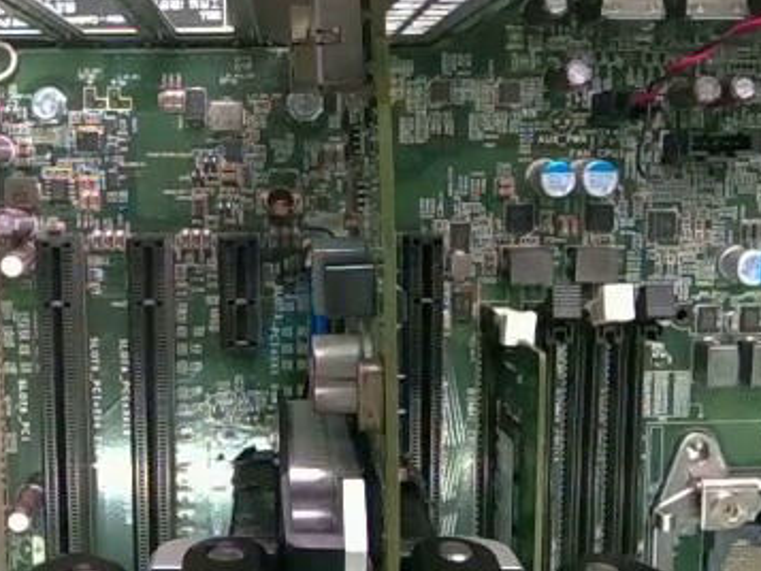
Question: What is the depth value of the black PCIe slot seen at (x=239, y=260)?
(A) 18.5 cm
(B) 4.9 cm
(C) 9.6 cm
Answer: A

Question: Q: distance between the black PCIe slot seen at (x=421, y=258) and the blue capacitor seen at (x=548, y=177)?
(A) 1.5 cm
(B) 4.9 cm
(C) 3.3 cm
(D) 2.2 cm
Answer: C

